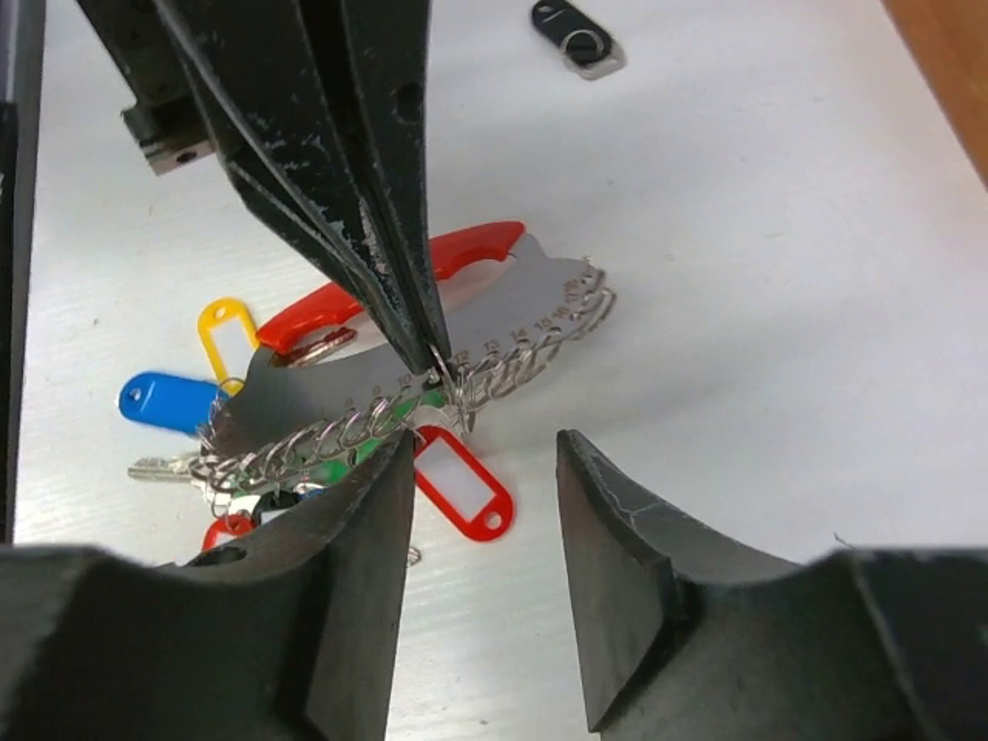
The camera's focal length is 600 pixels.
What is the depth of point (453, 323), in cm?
19.7
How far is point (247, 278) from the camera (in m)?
0.26
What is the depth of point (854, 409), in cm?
21.8
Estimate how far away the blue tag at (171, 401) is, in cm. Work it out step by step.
Physical size: about 2.1 cm
Edges: (165, 429), (178, 377)
Size in the image = sqrt((178 - 165)^2 + (429 - 377)^2) = 54 px
Depth = focal length * physical size / size in the image = 600 * 2.1 / 54 = 23.3 cm
